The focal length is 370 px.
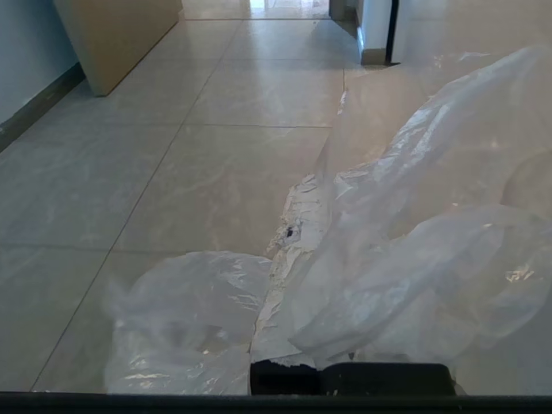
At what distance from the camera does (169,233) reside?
1017 mm

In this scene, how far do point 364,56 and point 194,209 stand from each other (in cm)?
115.4

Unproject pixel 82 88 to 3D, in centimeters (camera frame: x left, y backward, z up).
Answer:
(86.3, -171.2, 53.1)

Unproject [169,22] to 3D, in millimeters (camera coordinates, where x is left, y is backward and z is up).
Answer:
(620, -2207, 1077)

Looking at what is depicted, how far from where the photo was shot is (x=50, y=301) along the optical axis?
0.89m

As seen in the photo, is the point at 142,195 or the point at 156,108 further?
the point at 156,108

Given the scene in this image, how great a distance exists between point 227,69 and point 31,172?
3.069 feet

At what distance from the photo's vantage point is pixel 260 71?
174.3 cm

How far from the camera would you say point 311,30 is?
2.12m

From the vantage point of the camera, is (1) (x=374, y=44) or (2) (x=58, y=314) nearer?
(2) (x=58, y=314)

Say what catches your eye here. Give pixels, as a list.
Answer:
- bag (399, 276)

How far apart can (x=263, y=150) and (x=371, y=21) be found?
854 mm

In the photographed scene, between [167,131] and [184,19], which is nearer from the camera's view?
[167,131]

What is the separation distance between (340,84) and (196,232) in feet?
3.15

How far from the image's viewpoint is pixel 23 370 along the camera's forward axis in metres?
0.77

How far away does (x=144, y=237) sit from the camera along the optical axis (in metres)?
1.02

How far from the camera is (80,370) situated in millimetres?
759

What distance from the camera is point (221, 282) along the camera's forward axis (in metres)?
0.87
